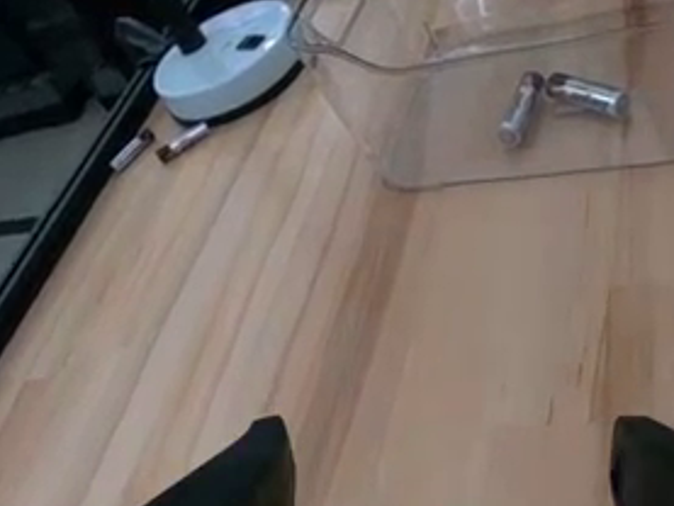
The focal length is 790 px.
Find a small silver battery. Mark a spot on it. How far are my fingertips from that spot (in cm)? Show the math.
Where the fingertips would meet: pixel (443, 458), depth ≈ 11.0 cm
Small silver battery: pixel (577, 93), depth ≈ 36.8 cm
Ahead = object depth − fingertip depth = 36.8 − 11.0 = 25.8 cm
Right of the fingertips ≈ 8.7 cm
Down from the fingertips ≈ -12.6 cm
Straight-line distance = √(ahead² + right² + down²) = √(25.8² + 8.7² + (-12.6)²) = 30.0 cm
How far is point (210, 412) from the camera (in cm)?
40.6
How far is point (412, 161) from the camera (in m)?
0.44
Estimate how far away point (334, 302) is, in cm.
42.2
